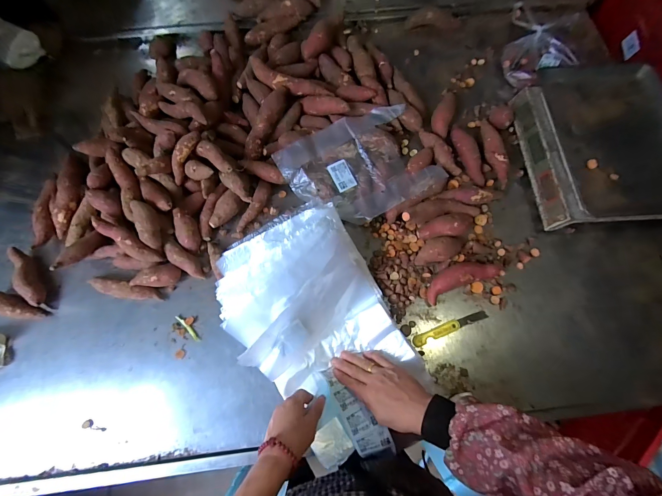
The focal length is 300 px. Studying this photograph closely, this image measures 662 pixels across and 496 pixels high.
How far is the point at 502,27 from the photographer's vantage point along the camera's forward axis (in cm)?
78.5

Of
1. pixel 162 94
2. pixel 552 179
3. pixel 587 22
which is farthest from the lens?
pixel 587 22

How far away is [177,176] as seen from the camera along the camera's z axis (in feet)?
1.947

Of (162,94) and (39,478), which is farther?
(162,94)

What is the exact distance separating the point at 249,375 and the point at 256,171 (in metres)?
0.379

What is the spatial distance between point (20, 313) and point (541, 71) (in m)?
1.106

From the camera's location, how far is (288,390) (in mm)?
506

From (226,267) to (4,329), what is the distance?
41.9cm

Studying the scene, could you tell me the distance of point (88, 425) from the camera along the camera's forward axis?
497 mm

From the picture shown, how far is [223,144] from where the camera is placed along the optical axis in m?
0.641

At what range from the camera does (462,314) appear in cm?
55.7

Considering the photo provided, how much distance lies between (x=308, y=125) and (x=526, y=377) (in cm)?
65.0

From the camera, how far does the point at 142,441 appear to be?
496 mm

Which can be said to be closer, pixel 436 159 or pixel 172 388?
pixel 172 388

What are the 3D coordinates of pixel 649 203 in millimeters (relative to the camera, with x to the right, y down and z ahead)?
(565, -80, 539)

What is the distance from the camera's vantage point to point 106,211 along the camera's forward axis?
1.866 feet

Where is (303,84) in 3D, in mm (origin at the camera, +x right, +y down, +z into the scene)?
(-59, -354, 656)

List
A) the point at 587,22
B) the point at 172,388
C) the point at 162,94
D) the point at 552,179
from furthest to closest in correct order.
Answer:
the point at 587,22
the point at 162,94
the point at 552,179
the point at 172,388

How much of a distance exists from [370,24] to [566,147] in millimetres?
550

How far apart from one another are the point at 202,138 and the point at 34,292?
41.4 cm

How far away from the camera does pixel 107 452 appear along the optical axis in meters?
0.491

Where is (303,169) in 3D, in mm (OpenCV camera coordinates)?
(-55, -156, 603)

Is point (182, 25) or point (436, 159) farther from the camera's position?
point (182, 25)
